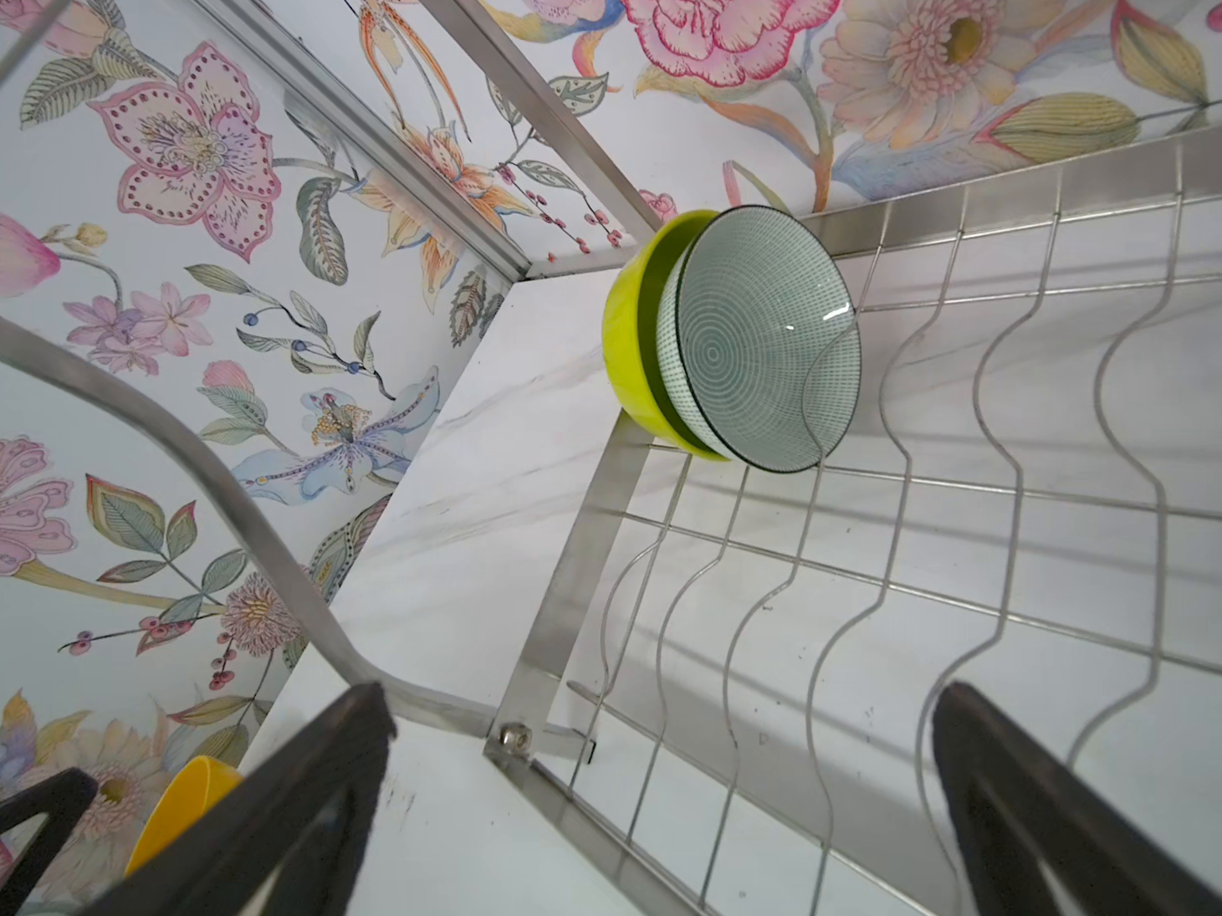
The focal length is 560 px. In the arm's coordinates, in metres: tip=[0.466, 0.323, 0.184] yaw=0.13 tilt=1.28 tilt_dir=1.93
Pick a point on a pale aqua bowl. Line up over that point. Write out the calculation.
Pale aqua bowl: at (774, 336)
Where the gripper would land: (941, 827)
Error right in the picture: about -0.002 m
Error up in the picture: about 0.190 m
Picture right, in the arm's axes = (cos(yaw), sin(yaw)) = (cos(0.13), sin(0.13)) = (0.992, 0.130)
Picture up, in the arm's axes = (-sin(yaw), cos(yaw)) = (-0.130, 0.992)
Move = error right * picture right + error up * picture up = -0.002 * (0.992, 0.130) + 0.190 * (-0.130, 0.992) = (-0.027, 0.188) m
New position = tip + move = (0.466, 0.323) + (-0.027, 0.188) = (0.439, 0.511) m
Length of the move = sqrt((-0.027)^2 + 0.188^2) = 0.190 m
Lined up before the move (within 0.02 m)? 0.190 >= 0.02, so no
